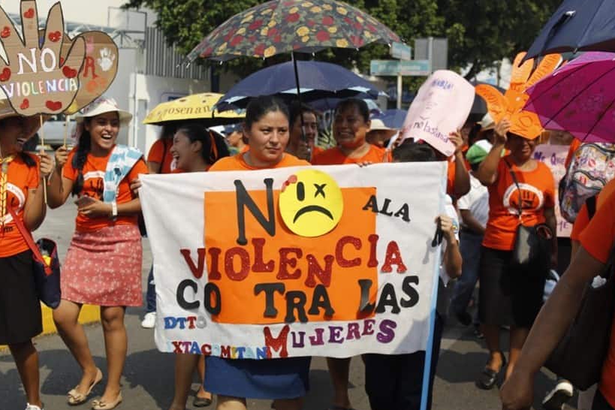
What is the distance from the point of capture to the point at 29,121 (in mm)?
4903

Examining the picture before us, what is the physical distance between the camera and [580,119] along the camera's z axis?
12.0ft

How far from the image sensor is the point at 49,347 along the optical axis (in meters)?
6.91

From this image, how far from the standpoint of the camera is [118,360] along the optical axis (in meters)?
5.43

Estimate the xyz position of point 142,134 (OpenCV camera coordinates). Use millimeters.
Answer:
(-5200, -2234, 27477)

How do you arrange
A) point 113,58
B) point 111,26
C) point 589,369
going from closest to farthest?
1. point 589,369
2. point 113,58
3. point 111,26

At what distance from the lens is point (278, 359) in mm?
4060

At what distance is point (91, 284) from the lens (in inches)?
211

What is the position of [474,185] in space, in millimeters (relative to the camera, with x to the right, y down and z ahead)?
(1426, -163, 7454)

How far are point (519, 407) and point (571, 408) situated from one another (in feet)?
10.6

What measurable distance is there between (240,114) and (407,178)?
11.9 feet

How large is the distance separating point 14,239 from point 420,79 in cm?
2158

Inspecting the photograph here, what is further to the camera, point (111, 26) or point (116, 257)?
point (111, 26)

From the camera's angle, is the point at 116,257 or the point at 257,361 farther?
the point at 116,257

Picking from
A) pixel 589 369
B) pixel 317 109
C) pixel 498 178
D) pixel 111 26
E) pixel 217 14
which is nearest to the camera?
pixel 589 369

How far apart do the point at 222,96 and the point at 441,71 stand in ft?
8.04

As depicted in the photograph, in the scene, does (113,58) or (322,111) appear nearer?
(113,58)

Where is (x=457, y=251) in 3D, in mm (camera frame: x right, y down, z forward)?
(701, 215, 4083)

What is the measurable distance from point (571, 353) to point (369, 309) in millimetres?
1571

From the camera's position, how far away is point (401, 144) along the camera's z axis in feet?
15.8

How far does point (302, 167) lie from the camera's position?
4.00 meters

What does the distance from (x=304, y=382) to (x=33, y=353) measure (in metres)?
1.69

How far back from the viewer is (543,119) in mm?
3884
